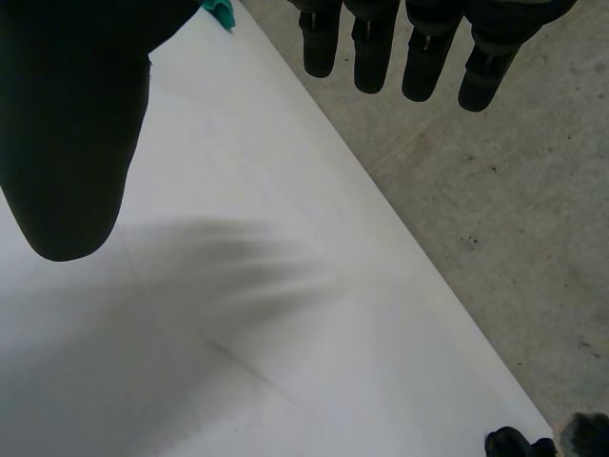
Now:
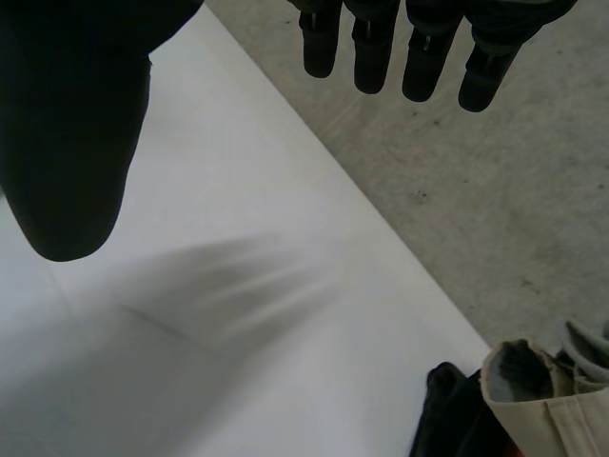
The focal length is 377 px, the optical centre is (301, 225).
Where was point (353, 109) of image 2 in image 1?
[406, 148]
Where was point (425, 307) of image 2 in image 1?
[475, 359]
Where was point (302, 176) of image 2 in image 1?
[357, 213]
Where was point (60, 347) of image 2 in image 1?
[155, 383]
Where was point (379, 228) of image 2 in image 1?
[427, 271]
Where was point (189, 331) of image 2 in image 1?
[268, 373]
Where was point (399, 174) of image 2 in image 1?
[450, 217]
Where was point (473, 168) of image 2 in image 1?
[530, 219]
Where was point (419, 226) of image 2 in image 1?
[467, 272]
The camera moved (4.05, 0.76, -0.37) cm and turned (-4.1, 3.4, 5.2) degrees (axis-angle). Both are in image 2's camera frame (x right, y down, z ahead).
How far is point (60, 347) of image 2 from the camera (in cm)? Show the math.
Same point in image 1: (155, 383)
Lens distortion: small
With the camera's turn undone = (155, 383) rotated by (4.1, -3.4, -5.2) degrees = (147, 369)
Parallax in x = 147 - 60 = 87 px
Pixels from centre = 147 - 301 = -154 px
Depth = (focal length * move right - pixels from centre * move ahead) / parallax = (377 * 4.05 - (-154) * (-0.37)) / 87 = (1526.85 - 56.98) / 87 = 1469.87 / 87 = 16.9 cm
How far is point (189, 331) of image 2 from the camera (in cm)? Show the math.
Same point in image 1: (268, 373)
Lens distortion: small
With the camera's turn undone = (268, 373) rotated by (4.1, -3.4, -5.2) degrees = (259, 347)
Parallax in x = 259 - 189 = 70 px
Pixels from centre = 259 - 301 = -42 px
Depth = (focal length * move right - pixels from centre * move ahead) / parallax = (377 * 4.05 - (-42) * (-0.37)) / 70 = (1526.85 - 15.54) / 70 = 1511.31 / 70 = 21.6 cm
